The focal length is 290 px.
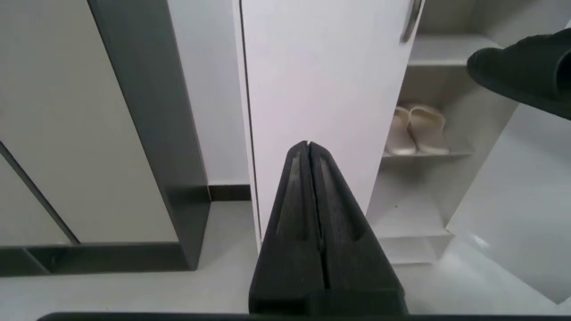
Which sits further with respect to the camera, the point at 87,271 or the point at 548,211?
the point at 87,271

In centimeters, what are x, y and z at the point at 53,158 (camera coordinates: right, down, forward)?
(-43.7, -1.7, 54.6)

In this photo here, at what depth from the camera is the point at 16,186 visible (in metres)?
0.586

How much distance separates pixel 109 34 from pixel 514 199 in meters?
0.789

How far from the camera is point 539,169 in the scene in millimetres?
538

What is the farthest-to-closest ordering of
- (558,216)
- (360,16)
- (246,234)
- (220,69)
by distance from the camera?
(246,234)
(220,69)
(558,216)
(360,16)

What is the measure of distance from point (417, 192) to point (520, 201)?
10.77 inches

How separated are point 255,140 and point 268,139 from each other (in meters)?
0.025

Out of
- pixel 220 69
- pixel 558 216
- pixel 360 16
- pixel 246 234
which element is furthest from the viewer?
pixel 246 234

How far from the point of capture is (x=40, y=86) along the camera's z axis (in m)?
0.457

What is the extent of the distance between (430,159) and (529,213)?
0.296m

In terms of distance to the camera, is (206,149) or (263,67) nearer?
(263,67)

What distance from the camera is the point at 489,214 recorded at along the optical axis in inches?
25.22

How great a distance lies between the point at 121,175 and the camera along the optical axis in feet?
1.897

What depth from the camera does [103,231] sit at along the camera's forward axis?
68.6cm

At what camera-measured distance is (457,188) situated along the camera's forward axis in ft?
2.324

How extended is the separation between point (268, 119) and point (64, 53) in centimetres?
32.2

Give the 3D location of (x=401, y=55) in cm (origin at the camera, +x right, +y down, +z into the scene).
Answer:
(18.3, -17.3, 44.7)

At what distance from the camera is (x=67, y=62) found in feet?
1.430

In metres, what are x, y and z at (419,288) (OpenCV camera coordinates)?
(0.370, 0.332, 0.788)

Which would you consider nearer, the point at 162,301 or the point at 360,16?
the point at 360,16

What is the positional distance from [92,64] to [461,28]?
761 millimetres

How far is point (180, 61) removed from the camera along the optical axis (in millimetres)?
712
